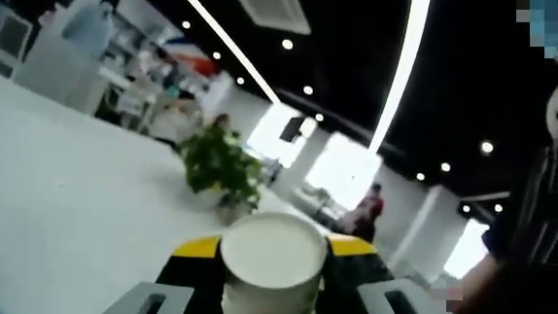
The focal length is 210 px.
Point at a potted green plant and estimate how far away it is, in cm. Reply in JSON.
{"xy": [218, 165], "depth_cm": 69.3}
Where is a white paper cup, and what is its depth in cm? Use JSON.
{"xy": [271, 285], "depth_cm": 7.5}
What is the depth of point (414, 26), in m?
1.18
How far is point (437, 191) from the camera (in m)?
3.87
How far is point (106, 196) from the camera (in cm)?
41.5
